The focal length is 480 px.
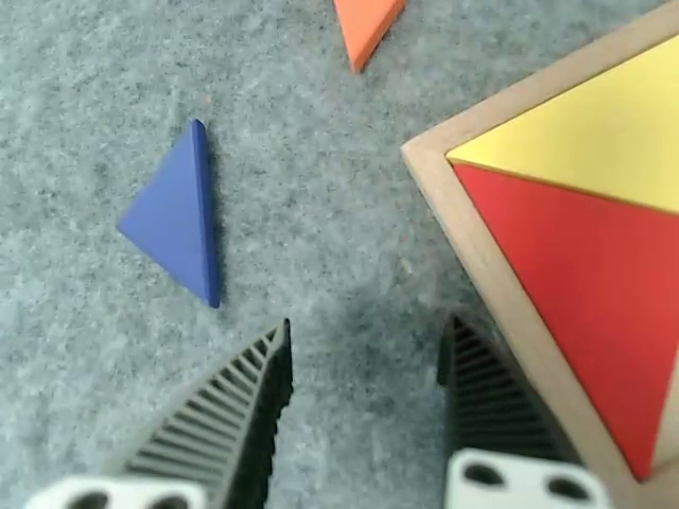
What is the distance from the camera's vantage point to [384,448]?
5.62 inches

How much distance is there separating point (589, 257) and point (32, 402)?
190 mm

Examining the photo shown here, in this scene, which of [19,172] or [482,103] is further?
[19,172]

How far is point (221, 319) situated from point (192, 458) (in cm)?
8.4

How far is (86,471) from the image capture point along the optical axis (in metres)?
0.162

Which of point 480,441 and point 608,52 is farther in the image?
point 608,52

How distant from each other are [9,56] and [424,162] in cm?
18.8

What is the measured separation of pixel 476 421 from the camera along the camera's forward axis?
0.087m

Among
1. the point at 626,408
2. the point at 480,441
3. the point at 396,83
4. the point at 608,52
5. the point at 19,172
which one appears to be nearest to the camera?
the point at 480,441

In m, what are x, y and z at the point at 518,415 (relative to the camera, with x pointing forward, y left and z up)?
(0.089, -0.033, -0.029)

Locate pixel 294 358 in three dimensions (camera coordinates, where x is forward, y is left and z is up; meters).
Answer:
(0.154, 0.014, -0.033)

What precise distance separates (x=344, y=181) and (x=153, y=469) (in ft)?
0.359

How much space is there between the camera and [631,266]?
0.131 meters

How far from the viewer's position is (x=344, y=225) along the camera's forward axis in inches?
6.31

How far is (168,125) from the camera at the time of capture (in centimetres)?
18.1

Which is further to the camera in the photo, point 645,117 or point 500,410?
point 645,117

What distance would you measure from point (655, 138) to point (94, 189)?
18.9cm

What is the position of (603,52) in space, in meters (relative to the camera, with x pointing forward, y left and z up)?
(0.146, -0.080, 0.062)

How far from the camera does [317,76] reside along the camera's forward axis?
0.174 m

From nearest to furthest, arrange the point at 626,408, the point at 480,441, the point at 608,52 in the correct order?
the point at 480,441 < the point at 626,408 < the point at 608,52

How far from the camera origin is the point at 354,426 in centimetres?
14.6

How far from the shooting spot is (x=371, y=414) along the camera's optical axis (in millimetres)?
146
